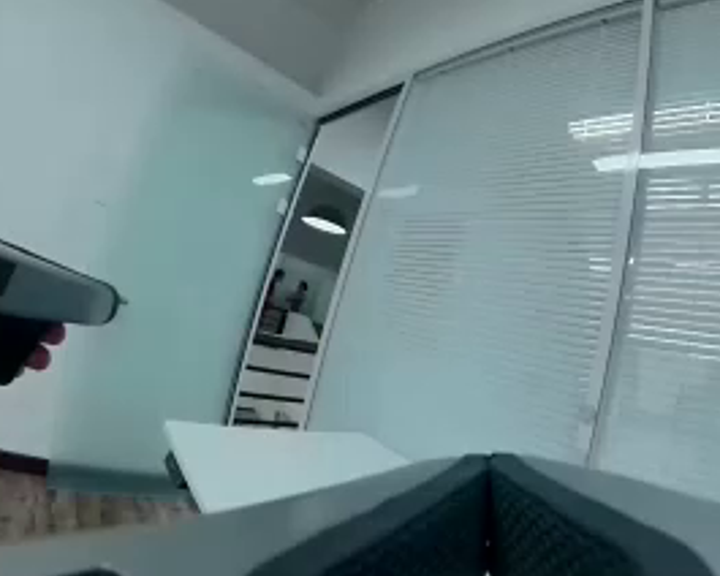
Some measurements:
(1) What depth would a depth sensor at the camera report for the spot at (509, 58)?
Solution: 1.29 m
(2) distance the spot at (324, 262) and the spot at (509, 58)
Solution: 1.89 m
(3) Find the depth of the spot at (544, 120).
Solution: 1.09 m
